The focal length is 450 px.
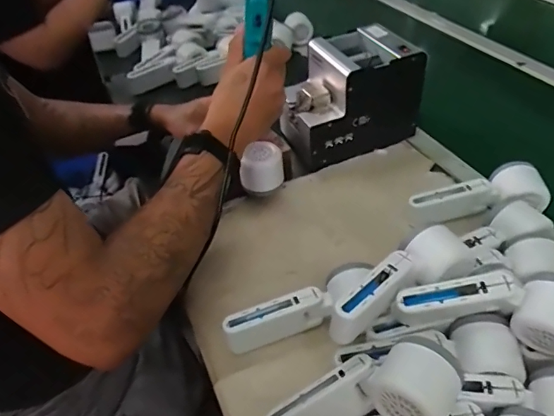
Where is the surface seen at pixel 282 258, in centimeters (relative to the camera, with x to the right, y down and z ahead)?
(0.7, 6.2, 54.2)

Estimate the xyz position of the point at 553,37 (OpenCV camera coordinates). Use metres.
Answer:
(0.839, -0.516, 1.357)

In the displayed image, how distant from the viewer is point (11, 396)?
673 mm

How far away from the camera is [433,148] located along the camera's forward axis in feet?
2.18

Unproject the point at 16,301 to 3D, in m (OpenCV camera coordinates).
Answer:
(-0.197, 0.070, 0.339)

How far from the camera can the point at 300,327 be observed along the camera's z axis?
45.8cm

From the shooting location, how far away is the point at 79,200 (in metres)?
1.10

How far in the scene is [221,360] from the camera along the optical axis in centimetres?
44.3

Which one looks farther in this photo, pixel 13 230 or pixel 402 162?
pixel 402 162

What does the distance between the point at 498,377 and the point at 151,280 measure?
31.0cm

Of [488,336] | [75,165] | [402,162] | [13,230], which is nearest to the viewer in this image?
[13,230]

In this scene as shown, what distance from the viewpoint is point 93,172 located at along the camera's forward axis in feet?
3.81

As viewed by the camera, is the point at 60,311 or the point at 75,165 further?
the point at 75,165

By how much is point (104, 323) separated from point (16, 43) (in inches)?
25.95

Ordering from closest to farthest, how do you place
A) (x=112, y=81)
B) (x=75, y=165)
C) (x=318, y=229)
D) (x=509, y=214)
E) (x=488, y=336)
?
(x=488, y=336) → (x=509, y=214) → (x=318, y=229) → (x=112, y=81) → (x=75, y=165)

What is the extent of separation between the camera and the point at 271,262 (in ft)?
1.77

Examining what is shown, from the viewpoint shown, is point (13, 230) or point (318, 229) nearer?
point (13, 230)

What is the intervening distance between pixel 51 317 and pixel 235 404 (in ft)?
0.62

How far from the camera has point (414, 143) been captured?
680 millimetres

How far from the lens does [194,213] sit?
0.44 meters

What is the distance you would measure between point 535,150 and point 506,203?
46.2cm

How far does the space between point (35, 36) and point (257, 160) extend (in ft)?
1.81

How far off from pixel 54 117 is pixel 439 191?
54.7 centimetres
